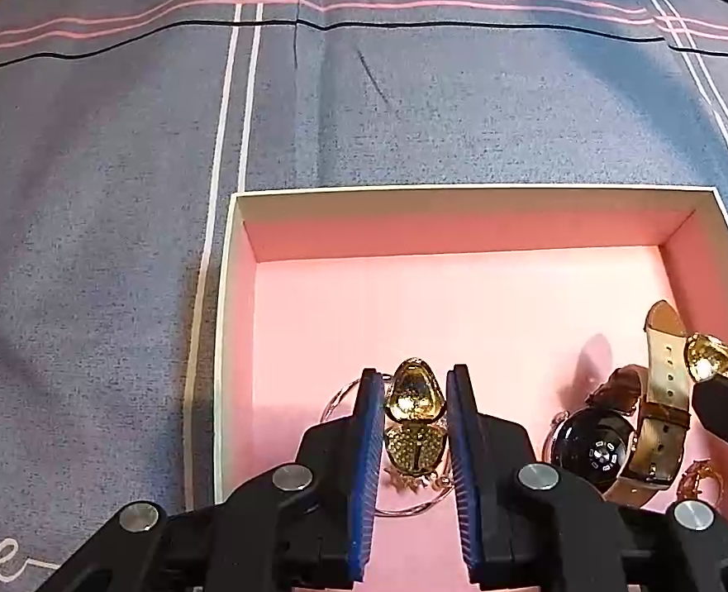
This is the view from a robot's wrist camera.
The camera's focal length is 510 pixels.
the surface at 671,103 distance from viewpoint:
0.254 meters
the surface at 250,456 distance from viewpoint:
0.175 meters
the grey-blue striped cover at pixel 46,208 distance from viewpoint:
0.217 meters
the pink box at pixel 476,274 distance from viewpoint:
0.210 meters
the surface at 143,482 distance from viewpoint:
0.174 meters
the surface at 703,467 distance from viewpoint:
0.168 meters
